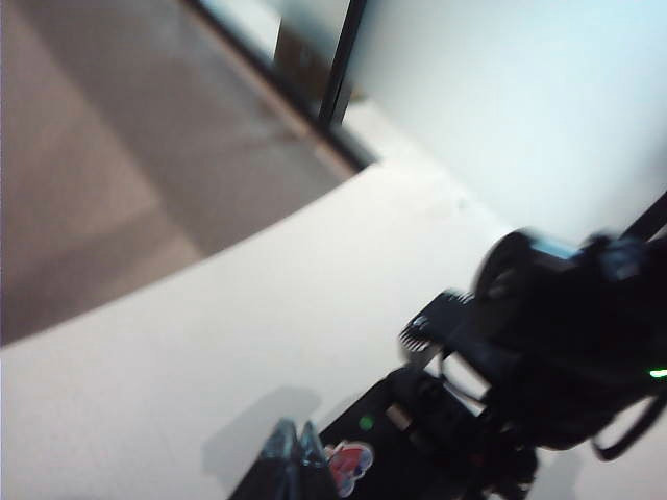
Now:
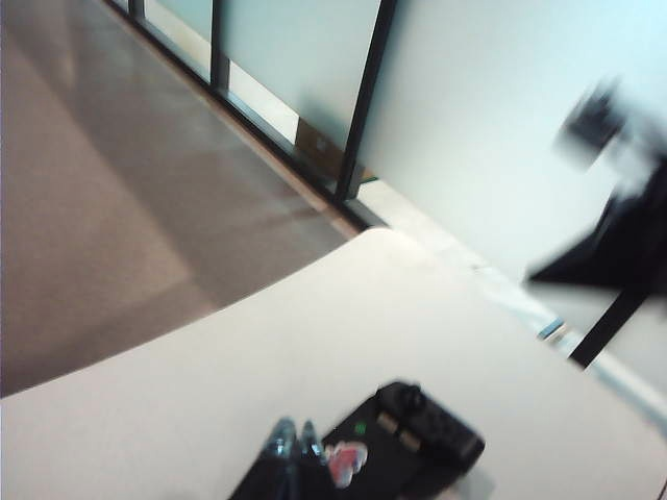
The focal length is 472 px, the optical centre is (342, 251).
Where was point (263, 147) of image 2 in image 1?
[239, 59]
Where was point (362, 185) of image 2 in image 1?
[348, 108]
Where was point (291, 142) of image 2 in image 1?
[270, 53]
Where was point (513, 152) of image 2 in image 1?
[521, 81]
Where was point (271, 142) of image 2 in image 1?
[248, 52]
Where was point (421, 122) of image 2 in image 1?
[420, 39]
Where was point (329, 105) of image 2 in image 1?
[316, 13]
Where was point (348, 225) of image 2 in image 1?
[332, 155]
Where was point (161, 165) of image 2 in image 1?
[123, 74]
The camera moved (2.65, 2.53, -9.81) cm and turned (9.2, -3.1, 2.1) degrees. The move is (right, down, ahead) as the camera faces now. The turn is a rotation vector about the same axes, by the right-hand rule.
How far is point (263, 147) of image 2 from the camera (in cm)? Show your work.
Same point in image 1: (239, 59)
Lens distortion: small
With the camera's turn undone = (239, 59) rotated by (-9.2, 3.1, -2.1) degrees = (265, 147)
Disparity in x = 265 - 263 = 2 px, too small to triangulate
Estimated depth: about 237.9 cm
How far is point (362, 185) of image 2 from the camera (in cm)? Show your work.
Same point in image 1: (348, 108)
Lens distortion: small
With the camera's turn undone = (348, 108) rotated by (-9.2, 3.1, -2.1) degrees = (369, 187)
Disparity in x = 369 - 362 = 7 px, too small to triangulate
Estimated depth: about 208.1 cm
